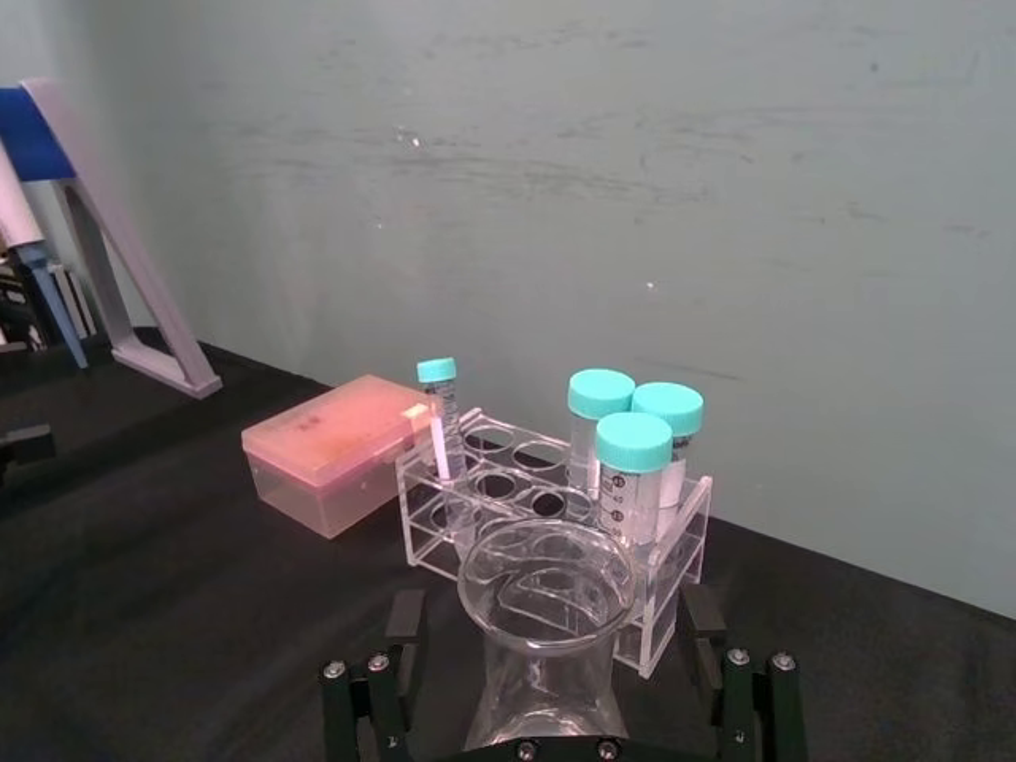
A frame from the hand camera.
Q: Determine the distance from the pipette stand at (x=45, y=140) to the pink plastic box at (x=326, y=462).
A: About 0.365 m apart.
